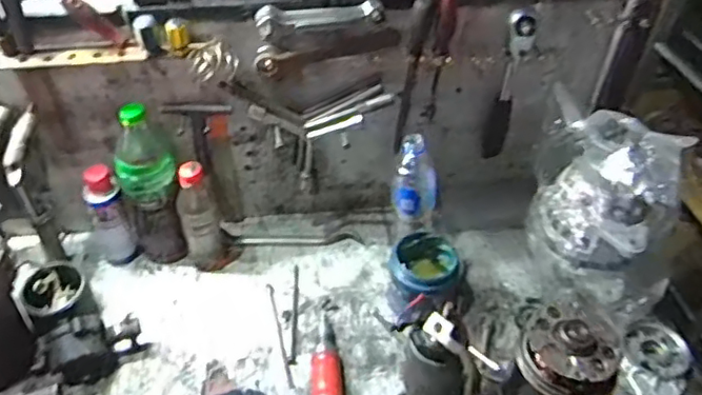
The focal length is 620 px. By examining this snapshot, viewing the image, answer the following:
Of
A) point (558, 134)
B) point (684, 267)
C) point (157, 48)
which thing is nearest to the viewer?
point (157, 48)

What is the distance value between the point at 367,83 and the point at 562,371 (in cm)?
50.1

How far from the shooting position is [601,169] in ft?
2.70

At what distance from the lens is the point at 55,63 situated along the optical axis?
73.4 centimetres

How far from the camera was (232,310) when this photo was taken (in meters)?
0.90

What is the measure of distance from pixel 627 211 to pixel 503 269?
221mm

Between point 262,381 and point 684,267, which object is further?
point 684,267

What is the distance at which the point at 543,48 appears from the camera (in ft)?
2.90

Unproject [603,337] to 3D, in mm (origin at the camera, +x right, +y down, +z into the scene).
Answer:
(200, 110, 521)

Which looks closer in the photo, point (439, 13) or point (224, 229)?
point (439, 13)

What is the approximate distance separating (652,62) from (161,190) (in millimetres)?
1714

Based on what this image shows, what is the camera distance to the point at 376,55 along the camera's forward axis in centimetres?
83.0

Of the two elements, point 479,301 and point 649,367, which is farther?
point 479,301

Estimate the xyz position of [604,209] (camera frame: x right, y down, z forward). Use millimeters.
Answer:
(322, 12, 821)

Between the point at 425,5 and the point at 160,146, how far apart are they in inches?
15.90

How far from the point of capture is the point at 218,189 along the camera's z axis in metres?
0.97

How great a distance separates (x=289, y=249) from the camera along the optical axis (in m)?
0.99

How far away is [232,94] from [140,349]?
37.1 cm

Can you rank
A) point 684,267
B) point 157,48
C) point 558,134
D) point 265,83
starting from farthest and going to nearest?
point 684,267
point 558,134
point 265,83
point 157,48

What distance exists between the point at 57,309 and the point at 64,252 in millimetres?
138

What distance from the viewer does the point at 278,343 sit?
0.86 m

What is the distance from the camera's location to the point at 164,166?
837 millimetres

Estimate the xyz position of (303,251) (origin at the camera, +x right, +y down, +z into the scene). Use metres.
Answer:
(-0.078, 0.082, 0.987)
